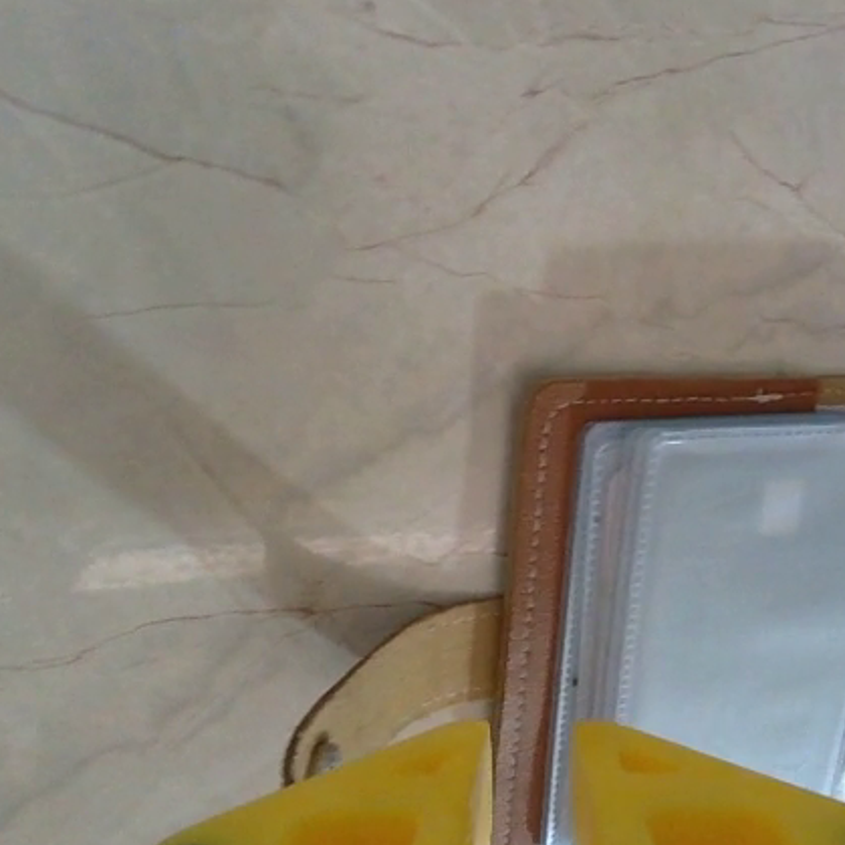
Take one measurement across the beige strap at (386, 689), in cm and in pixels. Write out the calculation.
Physical size ≈ 3.9 cm
Edges: (295, 731), (497, 639)
Size in the image = √((497 − 295)² + (731 − 639)²) = 222 px
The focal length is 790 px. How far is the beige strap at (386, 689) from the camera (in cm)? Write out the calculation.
Distance from the camera = focal length × physical size / size in the image = 790 × 3.9 / 222 = 13.9 cm
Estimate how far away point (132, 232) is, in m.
0.105
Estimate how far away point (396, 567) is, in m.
0.135
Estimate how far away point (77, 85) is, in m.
0.097
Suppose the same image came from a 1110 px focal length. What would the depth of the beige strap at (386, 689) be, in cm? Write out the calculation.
Distance from the camera = focal length × physical size / size in the image = 1110 × 3.9 / 222 = 19.5 cm
